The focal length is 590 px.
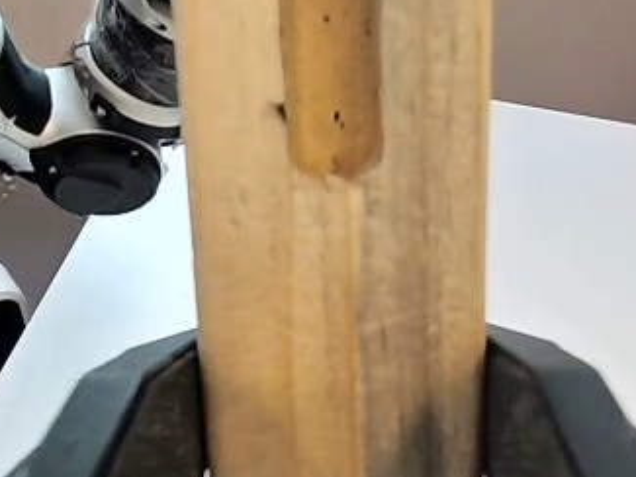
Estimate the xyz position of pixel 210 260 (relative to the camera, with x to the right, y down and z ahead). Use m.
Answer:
(-0.014, 0.003, 0.081)

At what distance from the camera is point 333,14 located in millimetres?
80

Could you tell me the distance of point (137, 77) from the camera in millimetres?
357

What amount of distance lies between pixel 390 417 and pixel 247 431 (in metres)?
0.020

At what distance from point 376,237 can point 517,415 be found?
0.095ft

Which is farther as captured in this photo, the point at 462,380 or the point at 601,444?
the point at 462,380

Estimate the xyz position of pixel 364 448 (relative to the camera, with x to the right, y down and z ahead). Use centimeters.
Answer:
(0.6, 2.9, 7.9)

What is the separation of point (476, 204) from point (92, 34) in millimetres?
338

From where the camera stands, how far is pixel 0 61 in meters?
0.330

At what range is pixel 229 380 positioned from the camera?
81 mm

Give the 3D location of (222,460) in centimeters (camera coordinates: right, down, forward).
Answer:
(-1.4, 3.2, 8.3)

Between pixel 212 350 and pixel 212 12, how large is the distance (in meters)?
0.044

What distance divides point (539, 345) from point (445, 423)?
17mm

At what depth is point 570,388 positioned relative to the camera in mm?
66

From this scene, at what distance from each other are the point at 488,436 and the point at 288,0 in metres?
0.065

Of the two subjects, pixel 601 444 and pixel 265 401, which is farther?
pixel 265 401

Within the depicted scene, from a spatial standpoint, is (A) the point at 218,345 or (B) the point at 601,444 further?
(A) the point at 218,345

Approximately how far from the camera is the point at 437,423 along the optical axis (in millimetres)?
79

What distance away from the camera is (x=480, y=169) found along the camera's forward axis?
7.9 cm

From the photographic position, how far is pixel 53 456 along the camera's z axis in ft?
0.205

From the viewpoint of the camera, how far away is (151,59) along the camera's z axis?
1.147 ft
